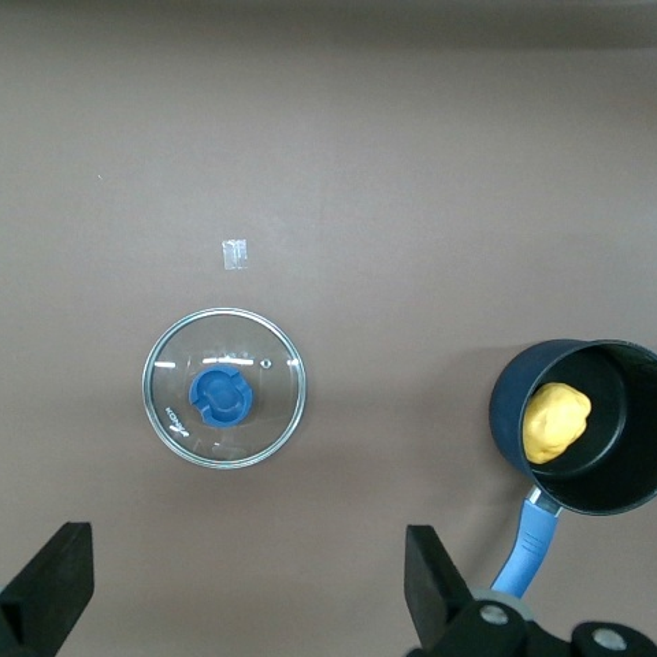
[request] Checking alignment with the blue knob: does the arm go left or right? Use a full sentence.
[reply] Relative to my fingers, the blue knob is on my left.
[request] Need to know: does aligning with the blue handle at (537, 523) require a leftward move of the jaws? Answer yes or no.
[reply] no
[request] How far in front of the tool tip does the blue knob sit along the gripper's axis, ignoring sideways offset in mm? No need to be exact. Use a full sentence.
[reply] Along where the gripper points, the separation between its tips and the blue knob is 350 mm.
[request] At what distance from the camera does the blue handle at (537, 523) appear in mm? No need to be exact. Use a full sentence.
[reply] The range from the camera to the blue handle at (537, 523) is 504 mm.
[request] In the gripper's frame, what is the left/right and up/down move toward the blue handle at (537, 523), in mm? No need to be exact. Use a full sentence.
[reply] The alignment correction needed for the blue handle at (537, 523) in the gripper's frame is 251 mm to the right and 148 mm down.
